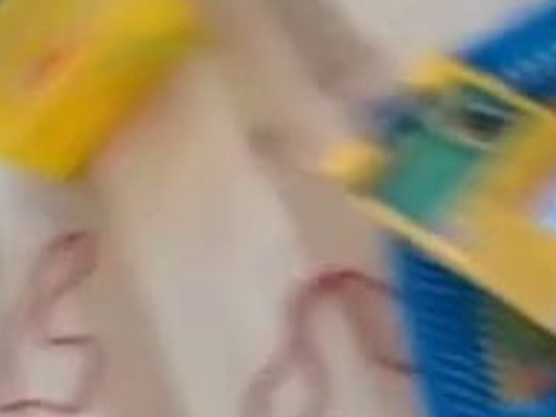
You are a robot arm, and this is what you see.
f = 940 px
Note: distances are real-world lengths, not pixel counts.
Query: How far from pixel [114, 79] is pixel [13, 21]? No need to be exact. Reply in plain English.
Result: Pixel [13, 21] and pixel [114, 79] are 104 mm apart.
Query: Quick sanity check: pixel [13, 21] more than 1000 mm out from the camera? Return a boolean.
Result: false
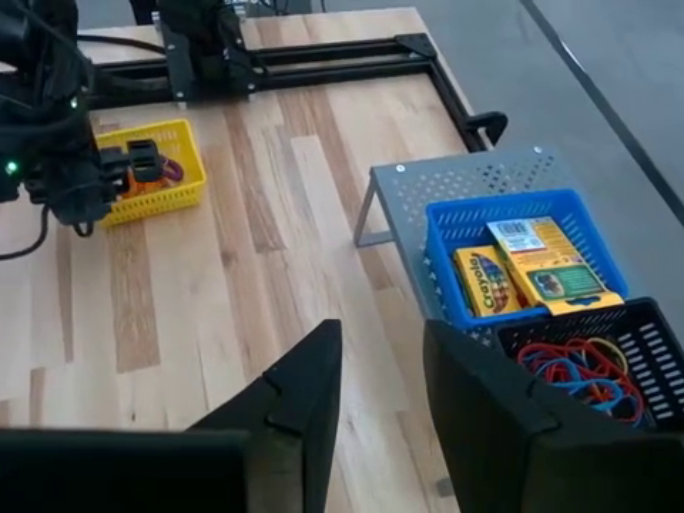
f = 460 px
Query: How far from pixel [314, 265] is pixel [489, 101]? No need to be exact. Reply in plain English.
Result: Pixel [489, 101] and pixel [314, 265] are 1740 mm apart.
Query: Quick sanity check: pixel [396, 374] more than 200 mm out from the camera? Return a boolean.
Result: true
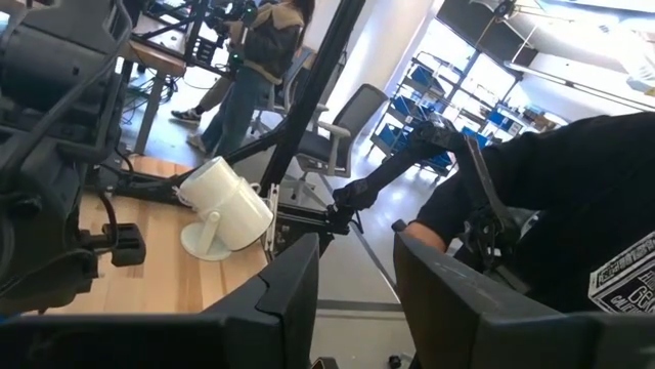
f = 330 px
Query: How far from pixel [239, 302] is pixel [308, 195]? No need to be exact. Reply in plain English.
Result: Pixel [308, 195] and pixel [239, 302] are 2878 mm apart.
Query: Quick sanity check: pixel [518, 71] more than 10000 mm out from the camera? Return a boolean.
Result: false
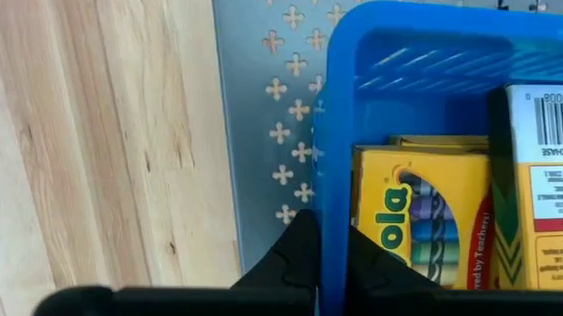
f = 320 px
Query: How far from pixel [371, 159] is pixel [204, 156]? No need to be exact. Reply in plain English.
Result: Pixel [204, 156] and pixel [371, 159] are 185 mm apart.
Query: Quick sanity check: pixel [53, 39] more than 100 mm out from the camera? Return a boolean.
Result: true
